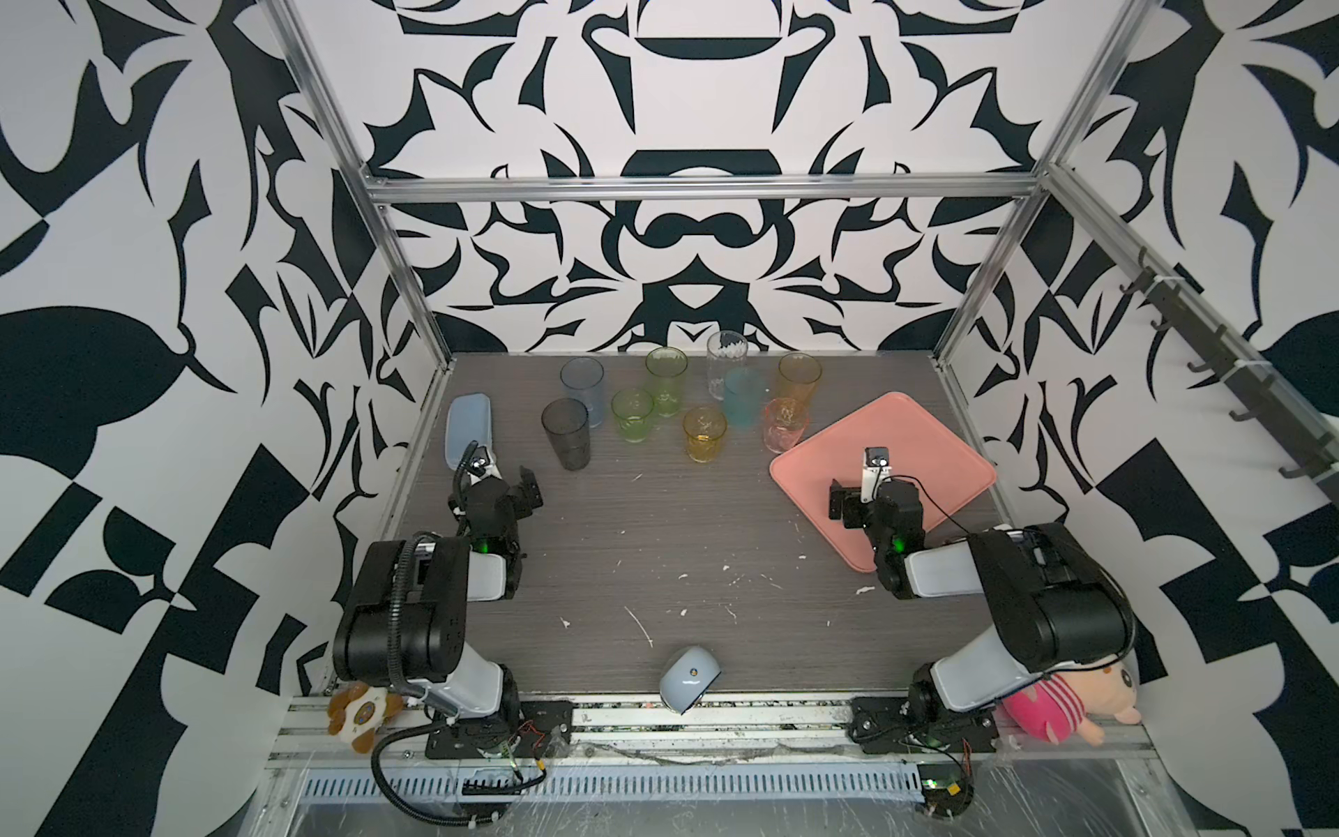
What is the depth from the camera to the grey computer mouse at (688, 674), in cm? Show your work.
Edge pixels: (663, 699), (713, 649)
Physical span ≈ 9.5 cm
Span in the image = √((713 - 663)² + (699 - 649)²) = 71 px
Focal length ≈ 530 px
Distance from the camera = focal length · physical span / span in the image = 530 · 9.5 / 71 = 70.9 cm
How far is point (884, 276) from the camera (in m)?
1.14
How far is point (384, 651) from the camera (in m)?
0.43
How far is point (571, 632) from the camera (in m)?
0.85
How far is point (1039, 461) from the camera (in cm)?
97.6
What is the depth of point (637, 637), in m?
0.84
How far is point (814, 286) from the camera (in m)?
1.17
